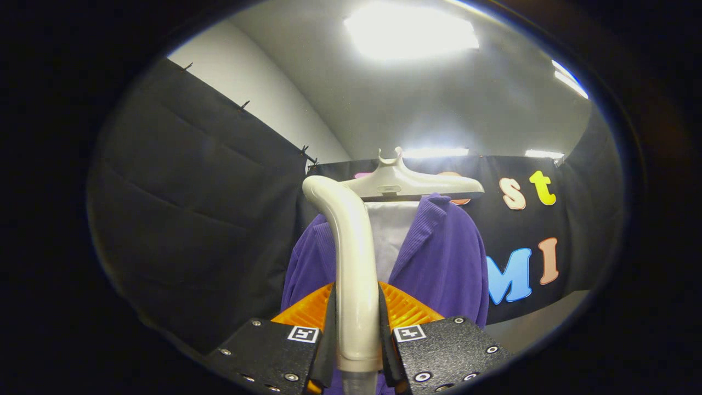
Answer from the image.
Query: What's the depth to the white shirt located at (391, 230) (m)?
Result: 0.295 meters.
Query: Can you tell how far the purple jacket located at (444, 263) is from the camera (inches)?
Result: 9.0 inches.
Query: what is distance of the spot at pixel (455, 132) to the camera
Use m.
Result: 2.141 meters.
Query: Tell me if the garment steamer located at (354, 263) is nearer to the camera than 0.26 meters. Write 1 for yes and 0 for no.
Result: 1
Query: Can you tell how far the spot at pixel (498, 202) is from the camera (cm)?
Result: 71.7 centimeters.
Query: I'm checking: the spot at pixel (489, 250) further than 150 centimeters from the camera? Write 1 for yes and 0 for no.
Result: 0
